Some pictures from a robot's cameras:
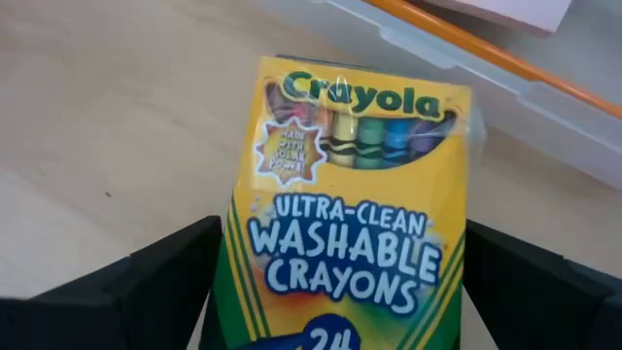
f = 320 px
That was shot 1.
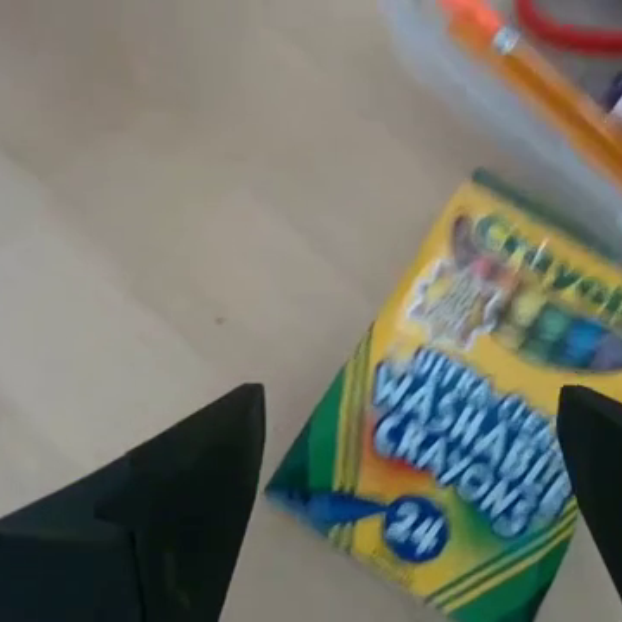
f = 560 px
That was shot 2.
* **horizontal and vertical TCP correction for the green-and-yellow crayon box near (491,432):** 20 millimetres right, 24 millimetres down.
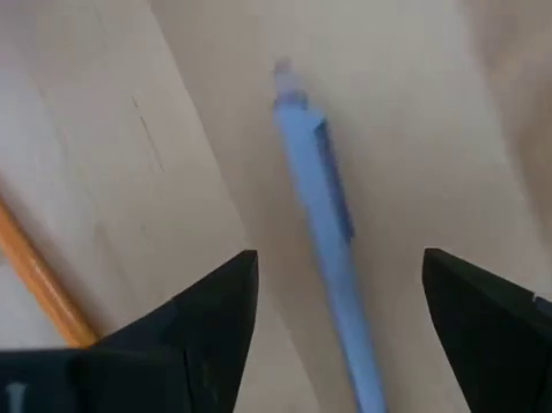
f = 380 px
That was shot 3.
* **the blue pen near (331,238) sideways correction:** 5 millimetres left.
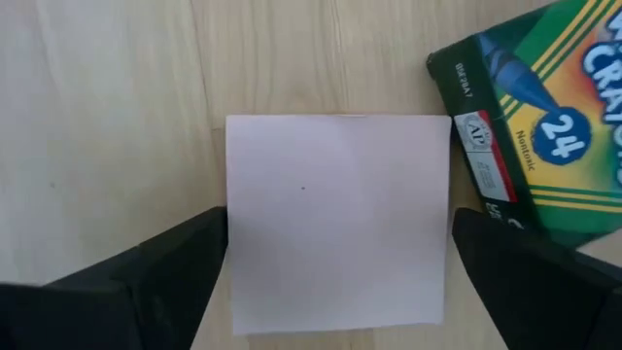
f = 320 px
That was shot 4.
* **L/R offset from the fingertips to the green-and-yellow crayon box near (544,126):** 58 millimetres right.
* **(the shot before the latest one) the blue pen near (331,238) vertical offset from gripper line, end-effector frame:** 3 millimetres up.
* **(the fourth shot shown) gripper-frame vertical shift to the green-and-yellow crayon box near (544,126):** 37 millimetres up.
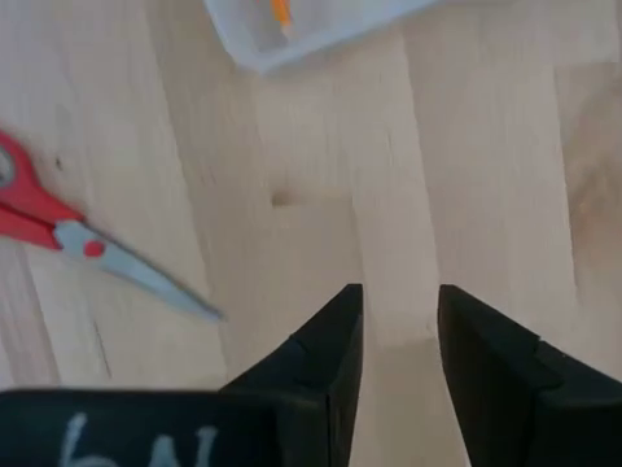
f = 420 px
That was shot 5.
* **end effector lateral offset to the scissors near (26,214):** 192 millimetres left.
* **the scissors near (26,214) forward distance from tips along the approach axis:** 117 millimetres.
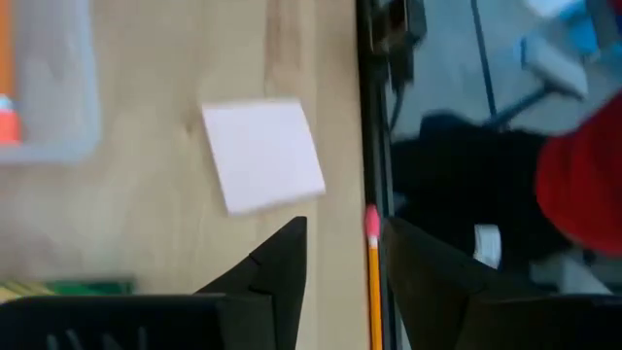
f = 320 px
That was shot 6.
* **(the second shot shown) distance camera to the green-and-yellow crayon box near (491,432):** 144 millimetres.
